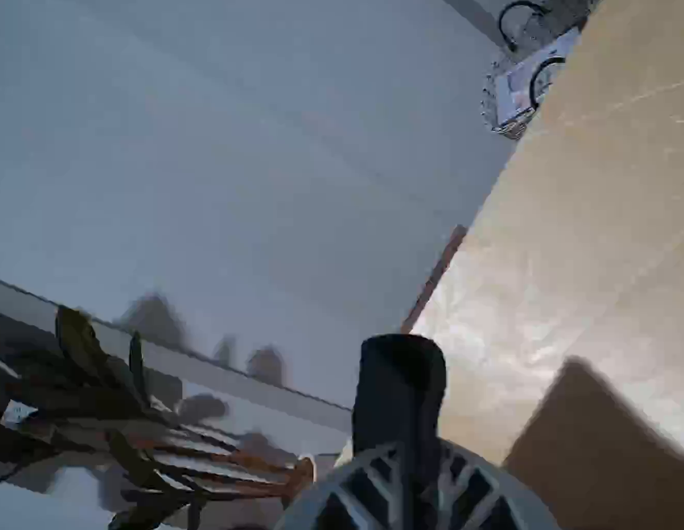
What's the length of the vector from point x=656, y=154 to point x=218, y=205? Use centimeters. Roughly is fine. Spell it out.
one hundred forty-seven centimetres
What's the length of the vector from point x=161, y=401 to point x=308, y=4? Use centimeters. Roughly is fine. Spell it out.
one hundred sixteen centimetres
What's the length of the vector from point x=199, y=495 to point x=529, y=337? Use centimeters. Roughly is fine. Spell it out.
one hundred thirty-seven centimetres
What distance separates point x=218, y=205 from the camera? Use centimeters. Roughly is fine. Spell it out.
one hundred fifty-six centimetres
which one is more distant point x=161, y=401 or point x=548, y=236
point x=161, y=401
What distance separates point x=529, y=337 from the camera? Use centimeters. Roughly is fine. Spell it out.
twenty centimetres
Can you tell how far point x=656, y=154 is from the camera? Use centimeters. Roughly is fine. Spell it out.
eighteen centimetres
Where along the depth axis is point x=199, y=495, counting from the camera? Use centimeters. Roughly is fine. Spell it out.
one hundred thirty-four centimetres
